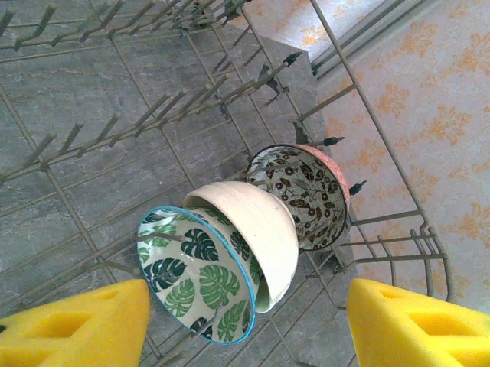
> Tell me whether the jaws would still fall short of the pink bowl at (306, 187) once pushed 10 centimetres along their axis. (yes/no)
Yes.
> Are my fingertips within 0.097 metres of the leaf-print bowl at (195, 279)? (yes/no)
No.
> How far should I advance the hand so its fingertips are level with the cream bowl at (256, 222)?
About 4.3 inches.
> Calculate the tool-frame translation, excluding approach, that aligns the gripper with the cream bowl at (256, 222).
Right: 0.2 inches and down: 1.8 inches.
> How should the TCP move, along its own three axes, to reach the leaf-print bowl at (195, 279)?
Left: 2.0 inches, down: 5.4 inches and forward: 5.8 inches.
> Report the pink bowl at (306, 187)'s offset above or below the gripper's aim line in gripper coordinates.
Down: 3.4 inches.
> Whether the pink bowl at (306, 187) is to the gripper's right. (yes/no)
Yes.
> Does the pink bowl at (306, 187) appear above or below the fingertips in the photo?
Above.
